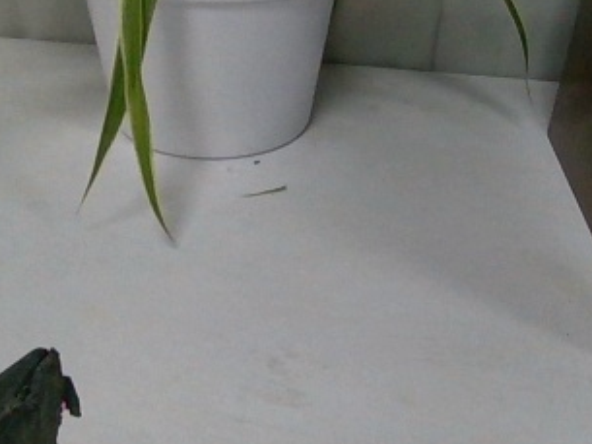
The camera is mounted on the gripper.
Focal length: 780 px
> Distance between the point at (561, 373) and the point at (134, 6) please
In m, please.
0.263 metres
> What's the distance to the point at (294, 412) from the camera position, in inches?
13.0 inches
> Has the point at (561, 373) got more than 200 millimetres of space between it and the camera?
yes
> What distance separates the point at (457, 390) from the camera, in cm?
34.3 centimetres
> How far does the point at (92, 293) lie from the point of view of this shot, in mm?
394 millimetres
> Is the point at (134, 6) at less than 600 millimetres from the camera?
yes
